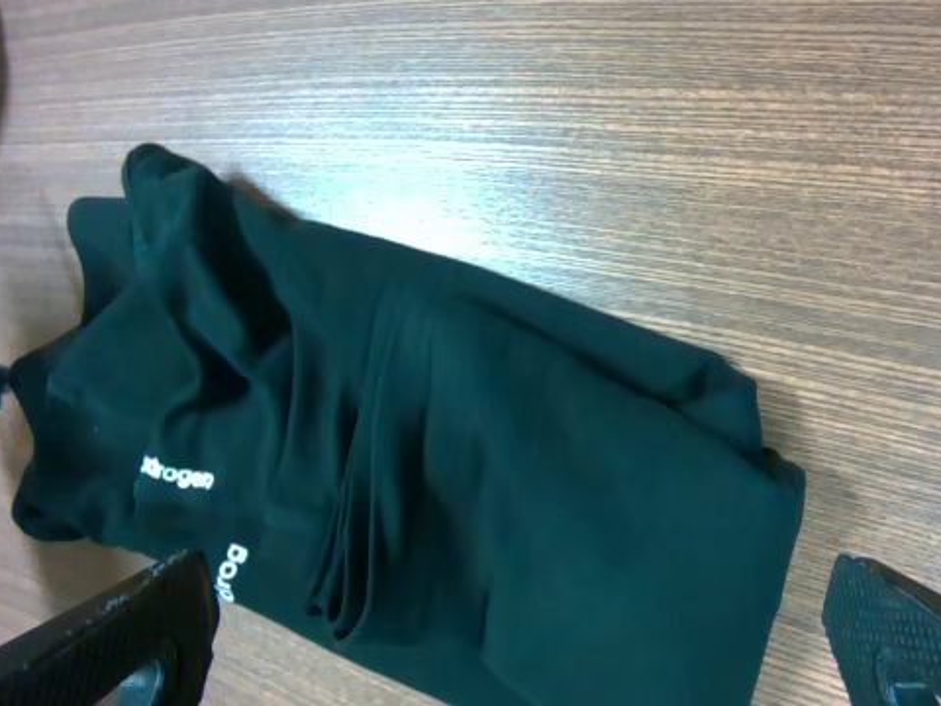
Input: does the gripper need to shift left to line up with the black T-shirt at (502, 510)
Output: yes
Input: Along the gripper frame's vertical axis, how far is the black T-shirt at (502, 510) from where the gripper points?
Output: down by 9.2 cm
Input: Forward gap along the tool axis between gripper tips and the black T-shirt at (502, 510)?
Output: 13.3 cm
